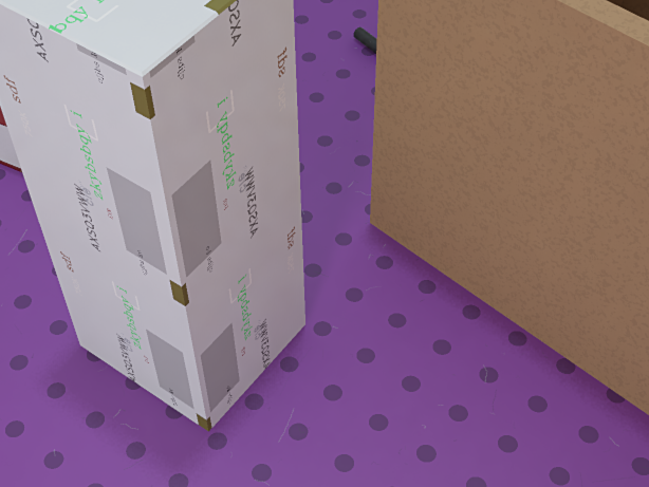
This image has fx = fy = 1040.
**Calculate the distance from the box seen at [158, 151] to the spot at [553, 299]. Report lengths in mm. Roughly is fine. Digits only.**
202

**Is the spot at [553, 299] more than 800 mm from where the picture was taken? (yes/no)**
No

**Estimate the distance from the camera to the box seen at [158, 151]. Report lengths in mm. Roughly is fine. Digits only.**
309

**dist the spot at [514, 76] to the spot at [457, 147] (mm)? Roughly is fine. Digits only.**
54

